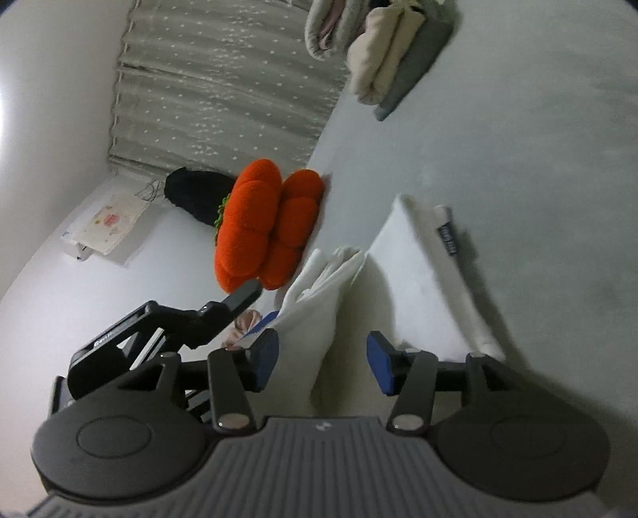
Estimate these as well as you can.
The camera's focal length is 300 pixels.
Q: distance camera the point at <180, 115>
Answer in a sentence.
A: Along the camera's viewing axis, the point at <180, 115> is 195.8 cm out.
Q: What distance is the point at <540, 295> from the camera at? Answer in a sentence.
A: From the viewpoint of this photo, the point at <540, 295> is 10.1 cm away.
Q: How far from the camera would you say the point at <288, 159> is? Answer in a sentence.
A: The distance between the lens and the point at <288, 159> is 221.6 cm.
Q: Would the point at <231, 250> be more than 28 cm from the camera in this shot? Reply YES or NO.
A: YES
